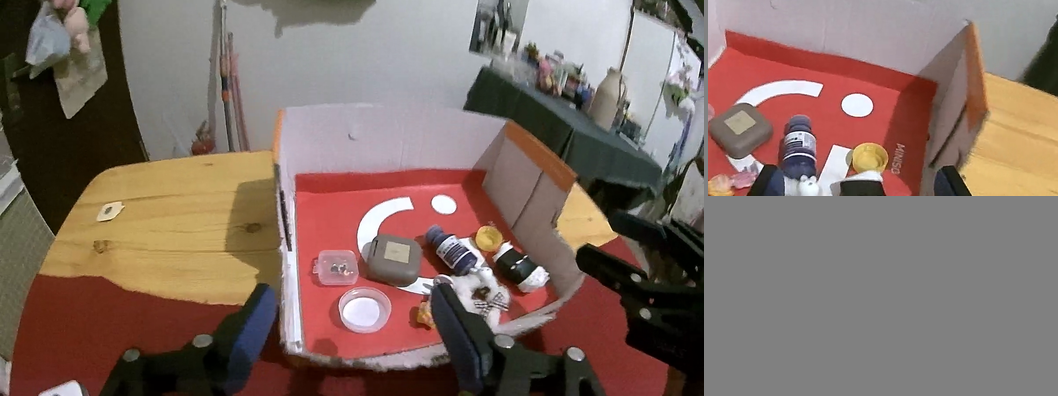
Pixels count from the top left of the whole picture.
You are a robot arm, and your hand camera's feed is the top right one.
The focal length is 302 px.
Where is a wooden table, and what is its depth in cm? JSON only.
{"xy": [1045, 154], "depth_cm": 31.0}
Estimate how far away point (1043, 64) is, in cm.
121.4
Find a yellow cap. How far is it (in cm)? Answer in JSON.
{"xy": [870, 157], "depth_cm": 26.1}
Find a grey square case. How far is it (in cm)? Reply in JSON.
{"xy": [739, 128], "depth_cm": 25.1}
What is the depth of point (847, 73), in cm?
34.5
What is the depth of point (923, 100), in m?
0.33
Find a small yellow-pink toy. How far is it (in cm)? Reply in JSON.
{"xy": [723, 186], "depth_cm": 20.7}
